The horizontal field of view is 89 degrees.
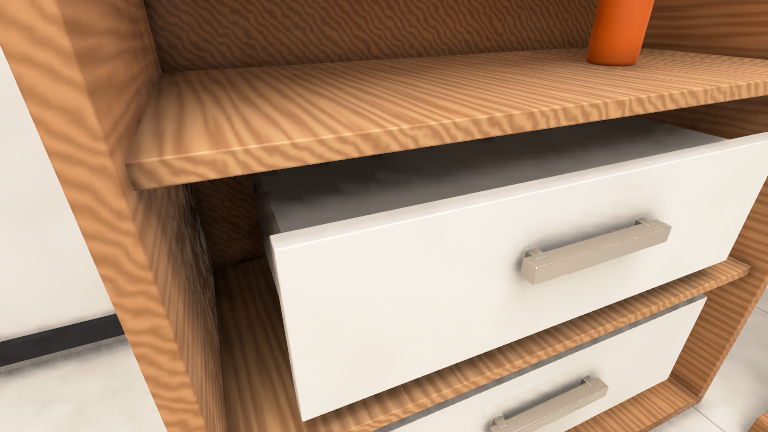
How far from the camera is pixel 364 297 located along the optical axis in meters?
0.38

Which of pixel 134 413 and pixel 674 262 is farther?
pixel 134 413

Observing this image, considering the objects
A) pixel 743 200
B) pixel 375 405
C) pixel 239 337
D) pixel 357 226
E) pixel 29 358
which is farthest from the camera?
pixel 29 358

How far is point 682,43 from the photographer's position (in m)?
0.74

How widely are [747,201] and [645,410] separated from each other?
479 mm

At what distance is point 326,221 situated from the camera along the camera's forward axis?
0.40 m

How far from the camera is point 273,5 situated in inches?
22.97

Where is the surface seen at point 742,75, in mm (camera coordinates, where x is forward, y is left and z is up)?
(503, -459, 180)

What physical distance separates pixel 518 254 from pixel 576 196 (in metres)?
0.09

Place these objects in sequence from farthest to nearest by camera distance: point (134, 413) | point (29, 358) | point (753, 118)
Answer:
point (29, 358)
point (134, 413)
point (753, 118)

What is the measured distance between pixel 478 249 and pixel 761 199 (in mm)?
619

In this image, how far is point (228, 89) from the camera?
0.44m

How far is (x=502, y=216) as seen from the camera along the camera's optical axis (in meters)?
0.41

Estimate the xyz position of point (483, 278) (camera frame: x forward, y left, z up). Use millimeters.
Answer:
(436, -111, -69)

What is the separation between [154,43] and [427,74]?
1.249ft

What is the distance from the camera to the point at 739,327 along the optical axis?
2.483 ft

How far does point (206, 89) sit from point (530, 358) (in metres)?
0.53

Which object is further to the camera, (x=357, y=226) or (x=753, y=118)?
(x=753, y=118)

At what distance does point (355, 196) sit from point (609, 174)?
11.49 inches

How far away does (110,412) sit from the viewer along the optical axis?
0.86 metres

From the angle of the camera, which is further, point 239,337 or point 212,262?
point 212,262

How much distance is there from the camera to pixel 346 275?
1.170ft

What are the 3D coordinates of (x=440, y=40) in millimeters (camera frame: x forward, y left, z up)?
(712, -102, 318)
